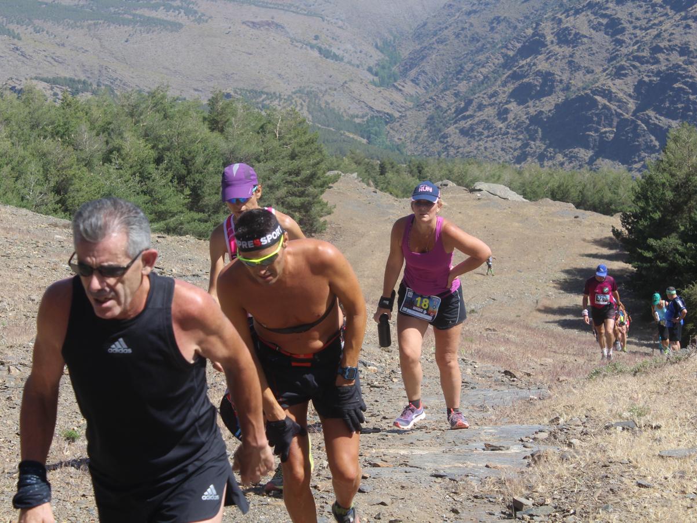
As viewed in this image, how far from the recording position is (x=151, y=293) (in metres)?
2.61

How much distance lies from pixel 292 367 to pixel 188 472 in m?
1.42

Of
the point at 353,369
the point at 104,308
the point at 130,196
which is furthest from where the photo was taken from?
the point at 130,196

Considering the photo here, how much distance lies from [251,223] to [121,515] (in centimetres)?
143

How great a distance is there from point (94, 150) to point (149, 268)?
140ft

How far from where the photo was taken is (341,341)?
4281mm

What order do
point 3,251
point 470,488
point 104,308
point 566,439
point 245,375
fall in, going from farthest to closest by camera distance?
point 3,251, point 566,439, point 470,488, point 245,375, point 104,308

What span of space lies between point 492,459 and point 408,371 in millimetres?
1112

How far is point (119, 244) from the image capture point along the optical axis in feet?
8.28

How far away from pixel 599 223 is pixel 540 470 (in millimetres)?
48132

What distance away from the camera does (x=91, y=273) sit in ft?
8.17

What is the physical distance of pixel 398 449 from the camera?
20.6 feet

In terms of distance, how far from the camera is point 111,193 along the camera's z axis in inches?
1439

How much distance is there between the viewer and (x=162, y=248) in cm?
2260

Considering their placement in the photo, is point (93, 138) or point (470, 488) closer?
point (470, 488)

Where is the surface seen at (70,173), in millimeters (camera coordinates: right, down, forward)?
(-13519, -4280, 37158)

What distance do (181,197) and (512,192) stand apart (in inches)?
1299

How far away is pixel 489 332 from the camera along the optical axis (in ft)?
68.1

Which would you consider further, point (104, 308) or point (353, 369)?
point (353, 369)

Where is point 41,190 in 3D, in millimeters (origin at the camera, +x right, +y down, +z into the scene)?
(-14380, -3333, 35779)

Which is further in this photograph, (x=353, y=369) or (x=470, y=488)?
(x=470, y=488)

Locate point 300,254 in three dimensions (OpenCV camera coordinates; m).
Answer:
(-0.25, -0.04, 3.92)

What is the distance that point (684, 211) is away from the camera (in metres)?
35.6
